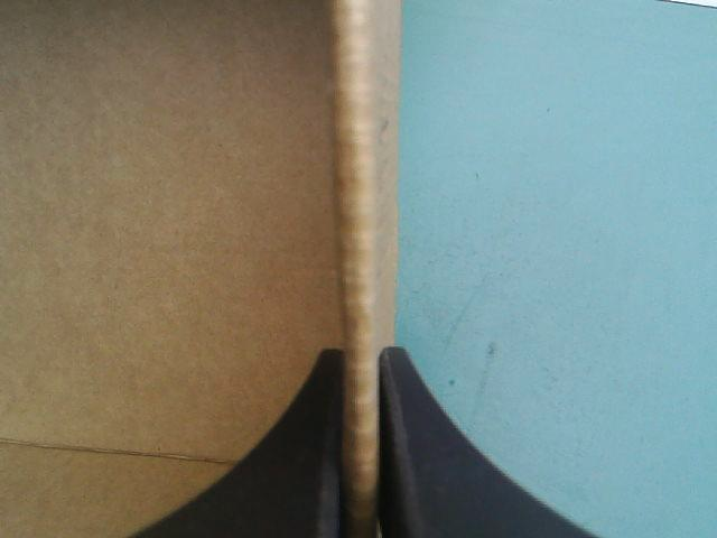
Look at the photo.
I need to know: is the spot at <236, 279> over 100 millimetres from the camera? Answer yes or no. yes
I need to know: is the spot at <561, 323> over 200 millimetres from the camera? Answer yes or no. yes
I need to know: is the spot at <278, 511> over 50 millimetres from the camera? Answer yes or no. yes
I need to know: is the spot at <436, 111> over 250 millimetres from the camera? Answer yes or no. yes
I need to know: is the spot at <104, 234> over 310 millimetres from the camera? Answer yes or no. no
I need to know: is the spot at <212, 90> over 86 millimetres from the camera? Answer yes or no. yes
